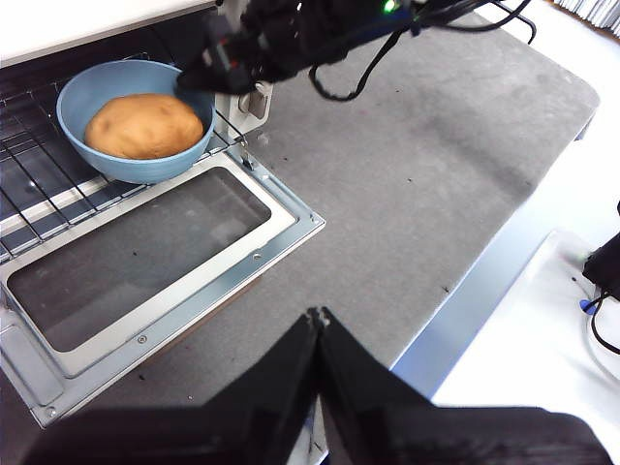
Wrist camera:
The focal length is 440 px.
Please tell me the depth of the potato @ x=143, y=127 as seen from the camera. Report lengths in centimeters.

37.2 centimeters

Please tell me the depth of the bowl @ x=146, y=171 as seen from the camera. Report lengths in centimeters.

36.6 centimeters

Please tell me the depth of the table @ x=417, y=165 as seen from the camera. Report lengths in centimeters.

60.8 centimeters

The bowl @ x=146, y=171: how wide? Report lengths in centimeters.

12.3 centimeters

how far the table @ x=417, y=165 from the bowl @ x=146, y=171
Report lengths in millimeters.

372 millimeters

